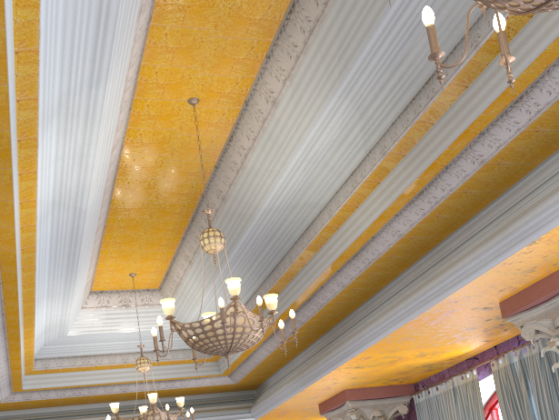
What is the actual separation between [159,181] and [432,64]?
3255 millimetres

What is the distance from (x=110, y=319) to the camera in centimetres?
1043

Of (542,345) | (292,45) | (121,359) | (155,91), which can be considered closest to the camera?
(292,45)

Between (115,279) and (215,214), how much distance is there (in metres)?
2.52

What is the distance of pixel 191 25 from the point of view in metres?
5.73

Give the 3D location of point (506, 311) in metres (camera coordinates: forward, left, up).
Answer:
(6.91, -2.03, -0.89)

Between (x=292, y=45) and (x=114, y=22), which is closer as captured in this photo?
(x=114, y=22)

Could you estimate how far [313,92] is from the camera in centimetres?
595

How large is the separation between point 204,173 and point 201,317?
3214 mm

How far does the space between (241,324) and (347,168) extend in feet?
5.62

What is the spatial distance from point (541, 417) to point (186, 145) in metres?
4.47

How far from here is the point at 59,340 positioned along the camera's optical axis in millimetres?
10395

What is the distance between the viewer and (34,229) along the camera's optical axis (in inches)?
248

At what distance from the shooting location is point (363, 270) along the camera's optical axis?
7406 mm

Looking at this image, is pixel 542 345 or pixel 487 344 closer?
pixel 542 345

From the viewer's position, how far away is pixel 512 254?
5754mm

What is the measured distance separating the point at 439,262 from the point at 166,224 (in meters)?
3.14

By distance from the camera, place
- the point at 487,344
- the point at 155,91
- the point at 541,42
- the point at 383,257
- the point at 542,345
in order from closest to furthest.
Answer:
the point at 541,42 → the point at 155,91 → the point at 383,257 → the point at 542,345 → the point at 487,344

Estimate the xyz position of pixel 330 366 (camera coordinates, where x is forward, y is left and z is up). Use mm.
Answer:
(8834, -587, -1779)

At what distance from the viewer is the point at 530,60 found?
15.4 feet

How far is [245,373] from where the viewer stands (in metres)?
11.0

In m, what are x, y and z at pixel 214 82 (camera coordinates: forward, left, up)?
(6.37, 0.50, 0.93)

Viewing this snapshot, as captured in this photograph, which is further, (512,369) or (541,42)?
(512,369)
